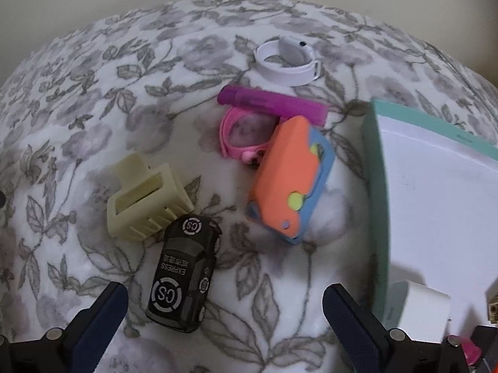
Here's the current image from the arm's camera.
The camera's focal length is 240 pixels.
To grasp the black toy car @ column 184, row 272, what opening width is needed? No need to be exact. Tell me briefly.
3 cm, roughly.

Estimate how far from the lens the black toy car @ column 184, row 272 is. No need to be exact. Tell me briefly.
Approximately 12 cm.

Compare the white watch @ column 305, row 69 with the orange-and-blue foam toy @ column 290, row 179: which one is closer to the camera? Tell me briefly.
Looks like the orange-and-blue foam toy.

